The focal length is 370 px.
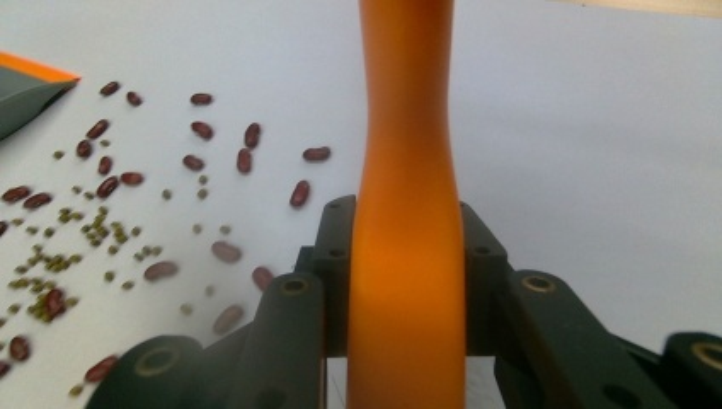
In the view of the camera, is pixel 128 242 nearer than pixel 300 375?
No

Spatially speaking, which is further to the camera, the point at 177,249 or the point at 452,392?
the point at 177,249

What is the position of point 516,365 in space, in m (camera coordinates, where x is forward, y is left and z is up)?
(0.065, -0.028, -0.029)

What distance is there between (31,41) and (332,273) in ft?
1.368

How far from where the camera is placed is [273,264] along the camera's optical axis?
0.607ft

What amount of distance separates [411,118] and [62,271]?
22.2cm

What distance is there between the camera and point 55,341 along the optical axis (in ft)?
0.603

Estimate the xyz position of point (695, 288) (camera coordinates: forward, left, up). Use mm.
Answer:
(149, -136, -35)

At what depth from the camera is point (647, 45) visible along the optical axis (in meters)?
0.214

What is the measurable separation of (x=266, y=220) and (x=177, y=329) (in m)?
0.067

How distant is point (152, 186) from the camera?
0.224 metres

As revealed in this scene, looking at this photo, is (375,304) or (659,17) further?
(659,17)

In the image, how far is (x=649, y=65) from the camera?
0.206m

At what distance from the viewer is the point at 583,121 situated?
19.6 cm

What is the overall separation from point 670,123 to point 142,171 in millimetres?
299

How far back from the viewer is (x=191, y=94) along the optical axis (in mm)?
259

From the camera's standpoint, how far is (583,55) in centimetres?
21.8
